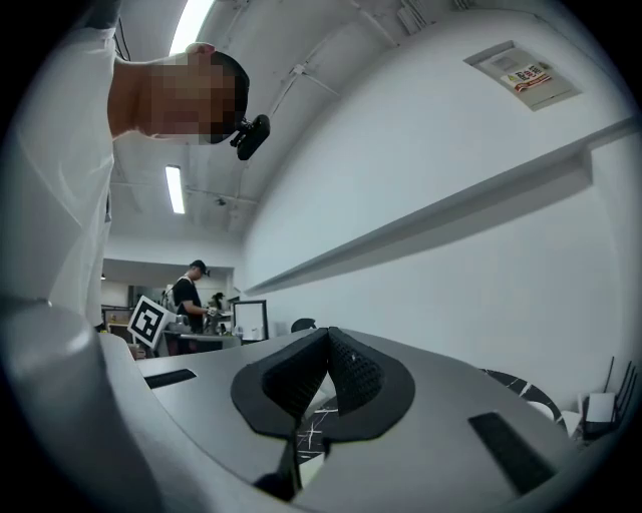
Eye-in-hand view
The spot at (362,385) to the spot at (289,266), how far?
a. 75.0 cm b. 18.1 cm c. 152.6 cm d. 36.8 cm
c

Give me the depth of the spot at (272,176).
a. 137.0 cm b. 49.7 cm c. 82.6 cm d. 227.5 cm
d

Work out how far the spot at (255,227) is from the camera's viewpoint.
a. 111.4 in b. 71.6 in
a

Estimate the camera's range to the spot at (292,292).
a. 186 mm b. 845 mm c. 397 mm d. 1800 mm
d

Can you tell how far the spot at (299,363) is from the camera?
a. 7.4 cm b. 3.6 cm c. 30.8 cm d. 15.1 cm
a

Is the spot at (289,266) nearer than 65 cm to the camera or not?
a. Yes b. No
b

